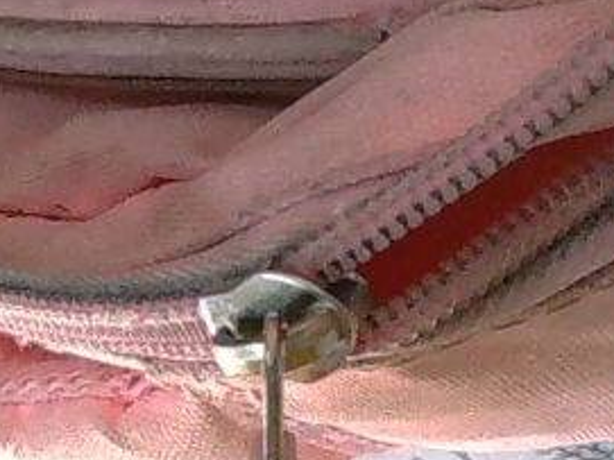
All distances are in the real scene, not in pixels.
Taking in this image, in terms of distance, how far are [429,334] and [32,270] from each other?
0.150 feet

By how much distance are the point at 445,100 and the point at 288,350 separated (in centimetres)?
3.0

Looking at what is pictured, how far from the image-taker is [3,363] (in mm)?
119

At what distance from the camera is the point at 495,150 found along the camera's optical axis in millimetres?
85

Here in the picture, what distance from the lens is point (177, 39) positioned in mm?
113

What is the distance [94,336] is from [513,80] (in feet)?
0.175

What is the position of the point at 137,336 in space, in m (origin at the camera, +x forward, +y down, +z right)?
(0.098, 0.012, -0.019)

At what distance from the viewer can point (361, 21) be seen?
0.107m

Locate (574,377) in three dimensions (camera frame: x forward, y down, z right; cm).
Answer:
(10.6, 1.7, 3.1)

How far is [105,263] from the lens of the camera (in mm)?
98

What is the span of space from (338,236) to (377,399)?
0.029 m

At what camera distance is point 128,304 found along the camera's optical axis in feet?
0.308

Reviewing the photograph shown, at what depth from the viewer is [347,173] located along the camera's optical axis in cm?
9.0

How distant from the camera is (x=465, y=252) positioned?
9.5 centimetres

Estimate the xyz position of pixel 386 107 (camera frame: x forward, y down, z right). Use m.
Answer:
(0.090, -0.013, 0.008)

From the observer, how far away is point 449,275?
96 mm
